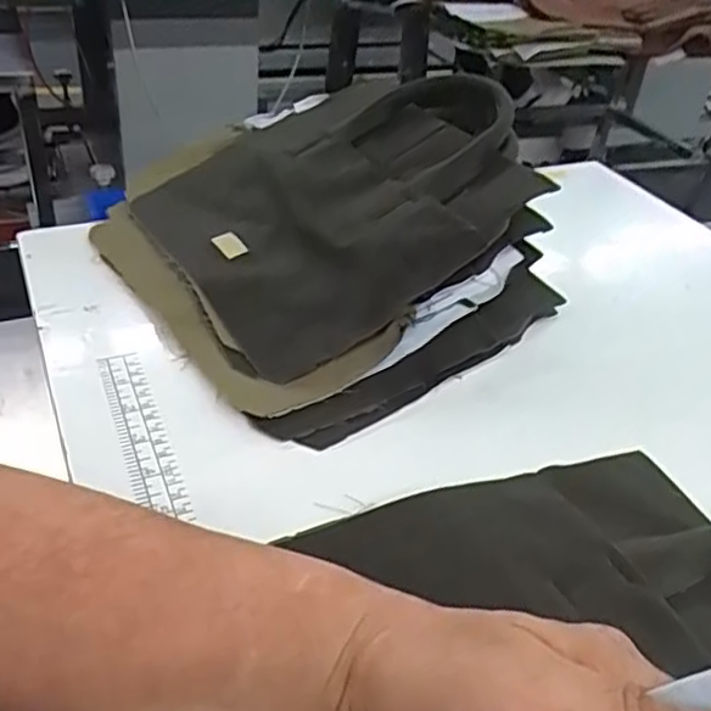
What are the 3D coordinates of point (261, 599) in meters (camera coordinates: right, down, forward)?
(-0.030, 0.079, 0.245)

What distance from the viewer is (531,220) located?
476mm

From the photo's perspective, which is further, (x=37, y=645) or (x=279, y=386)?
(x=279, y=386)

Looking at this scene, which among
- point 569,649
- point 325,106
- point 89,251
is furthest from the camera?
point 325,106

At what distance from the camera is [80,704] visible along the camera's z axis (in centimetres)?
24.4

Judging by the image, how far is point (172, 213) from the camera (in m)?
0.570

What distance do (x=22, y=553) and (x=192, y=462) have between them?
14.4 cm

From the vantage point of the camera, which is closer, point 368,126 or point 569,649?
point 569,649

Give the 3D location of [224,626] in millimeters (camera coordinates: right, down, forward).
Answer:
(-41, 86, 240)

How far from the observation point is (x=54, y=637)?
0.781 ft

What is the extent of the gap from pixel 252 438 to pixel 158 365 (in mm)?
82

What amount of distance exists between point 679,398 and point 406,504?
0.246m

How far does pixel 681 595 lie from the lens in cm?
32.4

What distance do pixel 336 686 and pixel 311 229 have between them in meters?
0.328

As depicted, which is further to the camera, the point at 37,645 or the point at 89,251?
the point at 89,251

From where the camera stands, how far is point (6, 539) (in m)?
0.244

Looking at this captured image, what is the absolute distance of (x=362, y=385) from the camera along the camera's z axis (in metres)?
0.426

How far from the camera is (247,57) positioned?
2048 mm

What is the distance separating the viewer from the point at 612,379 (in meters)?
0.497

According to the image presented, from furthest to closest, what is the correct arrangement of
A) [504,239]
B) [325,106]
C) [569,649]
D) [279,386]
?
[325,106]
[504,239]
[279,386]
[569,649]

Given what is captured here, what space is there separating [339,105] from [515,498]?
1.263 ft

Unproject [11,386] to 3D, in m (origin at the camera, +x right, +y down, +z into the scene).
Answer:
(-0.375, 0.034, 0.827)

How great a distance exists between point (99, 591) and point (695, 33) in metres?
1.922
